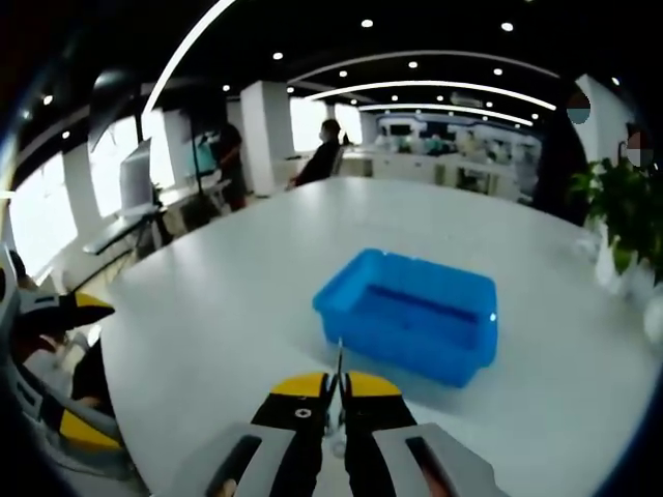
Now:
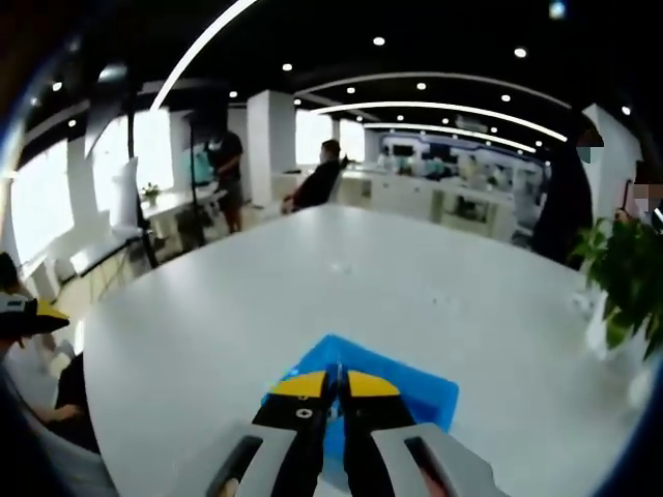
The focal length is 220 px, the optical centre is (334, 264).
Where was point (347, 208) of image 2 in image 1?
[351, 179]
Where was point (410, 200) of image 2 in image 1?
[412, 175]
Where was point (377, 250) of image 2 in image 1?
[388, 206]
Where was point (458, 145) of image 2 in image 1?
[455, 122]
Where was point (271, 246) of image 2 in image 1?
[287, 211]
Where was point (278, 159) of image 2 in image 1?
[276, 147]
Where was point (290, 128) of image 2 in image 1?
[286, 116]
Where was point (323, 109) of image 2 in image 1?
[317, 95]
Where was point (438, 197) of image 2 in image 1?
[440, 170]
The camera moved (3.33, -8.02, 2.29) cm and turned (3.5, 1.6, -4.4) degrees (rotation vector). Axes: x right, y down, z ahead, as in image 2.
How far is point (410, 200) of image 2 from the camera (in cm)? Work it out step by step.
Same point in image 1: (412, 175)
Lens distortion: too large to triangulate
Depth by eye ≈ 230.1 cm
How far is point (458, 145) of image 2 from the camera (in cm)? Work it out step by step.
Same point in image 1: (455, 122)
Lens distortion: too large to triangulate
Depth by eye ≈ 420.6 cm
